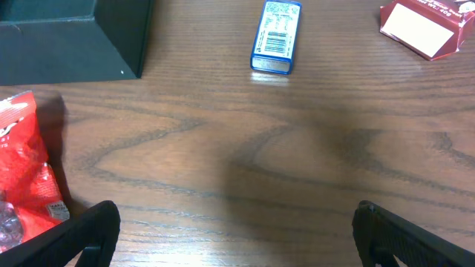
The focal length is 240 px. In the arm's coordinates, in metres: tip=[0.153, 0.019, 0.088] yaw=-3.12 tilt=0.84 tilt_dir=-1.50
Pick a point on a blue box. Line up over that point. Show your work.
Blue box: pixel (276, 37)
Going straight down, the gripper lands at: (242, 228)
Error right in the picture ~ 0.034 m
Error up in the picture ~ 0.168 m
Picture right, in the arm's axes = (cos(yaw), sin(yaw)) = (cos(-3.12), sin(-3.12)) = (-1.000, -0.022)
Picture up, in the arm's axes = (-sin(yaw), cos(yaw)) = (0.022, -1.000)
Move = error right * picture right + error up * picture up = 0.034 * (-1.000, -0.022) + 0.168 * (0.022, -1.000) = (-0.030, -0.169) m
Target = tip + move = (0.153, 0.019) + (-0.030, -0.169) = (0.123, -0.150) m
Length of the move = sqrt((-0.030)**2 + (-0.169)**2) = 0.172 m
Already lined up (within 0.02 m)? 0.172 >= 0.02, so no
